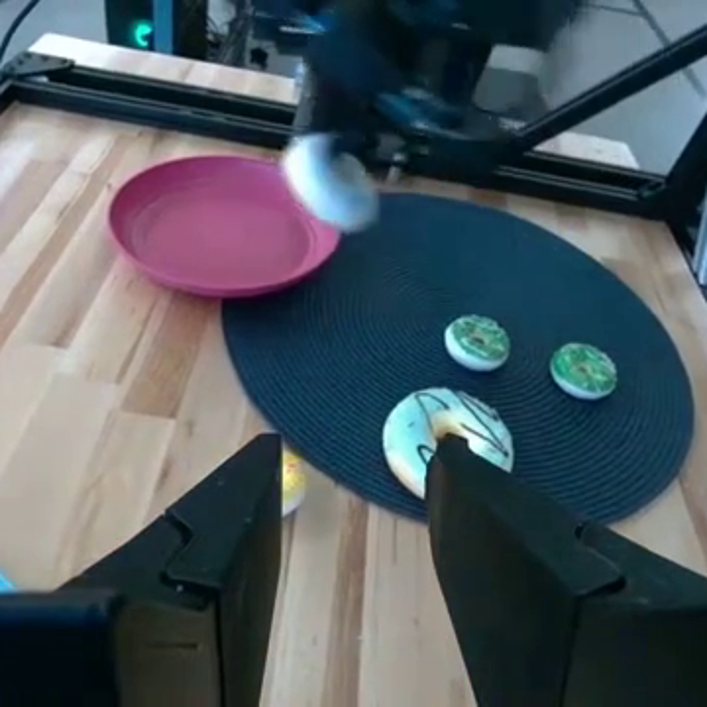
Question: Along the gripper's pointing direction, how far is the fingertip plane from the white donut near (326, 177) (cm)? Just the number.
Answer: 34.9

